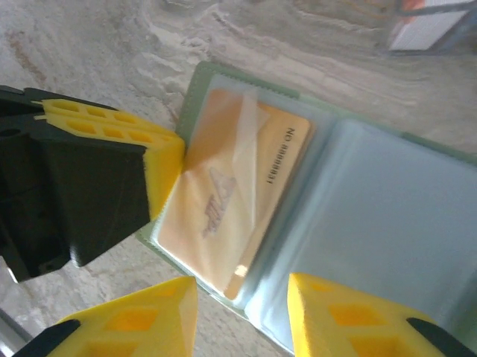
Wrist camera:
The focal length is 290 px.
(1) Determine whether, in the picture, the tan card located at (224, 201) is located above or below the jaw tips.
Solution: above
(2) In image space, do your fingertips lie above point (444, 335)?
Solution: yes
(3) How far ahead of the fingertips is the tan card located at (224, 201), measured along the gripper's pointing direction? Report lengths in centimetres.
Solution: 4.8 cm
